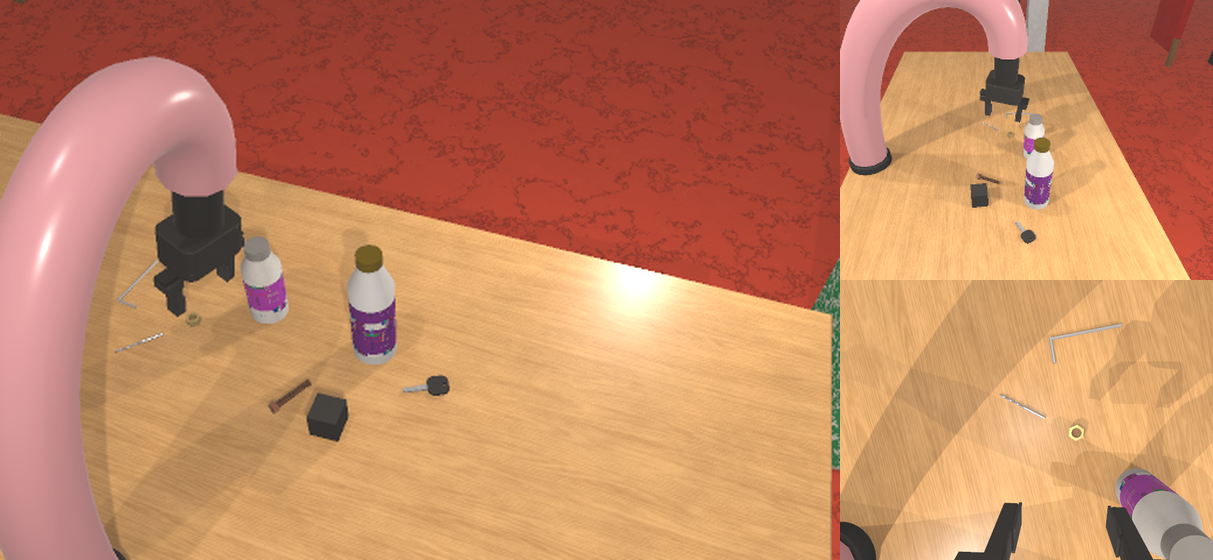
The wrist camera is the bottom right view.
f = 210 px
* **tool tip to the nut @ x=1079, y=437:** 98 mm
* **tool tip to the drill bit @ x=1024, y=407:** 131 mm
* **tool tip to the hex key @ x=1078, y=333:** 185 mm
